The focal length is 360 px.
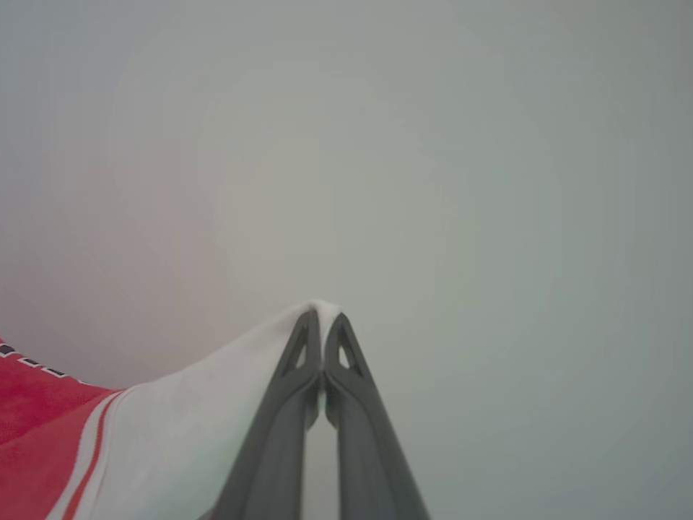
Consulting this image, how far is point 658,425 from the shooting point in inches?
8.14

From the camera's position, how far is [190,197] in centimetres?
23.5

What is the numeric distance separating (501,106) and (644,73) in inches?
5.27

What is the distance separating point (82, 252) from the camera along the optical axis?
0.265 meters

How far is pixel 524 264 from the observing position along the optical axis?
208mm

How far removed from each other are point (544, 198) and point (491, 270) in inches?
1.83

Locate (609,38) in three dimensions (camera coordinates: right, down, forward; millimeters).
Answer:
(179, -151, 258)

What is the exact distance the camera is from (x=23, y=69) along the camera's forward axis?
0.242 meters

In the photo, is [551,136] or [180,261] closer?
[551,136]

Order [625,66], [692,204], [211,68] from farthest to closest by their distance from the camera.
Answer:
[625,66] → [211,68] → [692,204]

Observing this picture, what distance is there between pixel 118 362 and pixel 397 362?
0.237m

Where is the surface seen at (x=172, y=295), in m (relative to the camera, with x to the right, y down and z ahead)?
(-0.126, 0.026, 0.248)

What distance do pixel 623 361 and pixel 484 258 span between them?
98mm

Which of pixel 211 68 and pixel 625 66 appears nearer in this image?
pixel 211 68

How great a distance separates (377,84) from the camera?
20.7cm

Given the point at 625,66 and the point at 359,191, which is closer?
the point at 359,191

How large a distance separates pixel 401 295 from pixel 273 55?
16.1 centimetres

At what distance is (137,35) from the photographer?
225 mm

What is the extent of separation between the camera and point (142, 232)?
0.245 m

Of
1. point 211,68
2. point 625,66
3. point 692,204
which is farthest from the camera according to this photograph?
point 625,66

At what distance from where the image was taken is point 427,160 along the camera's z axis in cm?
20.8

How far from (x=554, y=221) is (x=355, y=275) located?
0.372 ft

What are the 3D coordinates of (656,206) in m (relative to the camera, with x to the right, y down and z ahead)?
(0.161, -0.028, 0.194)
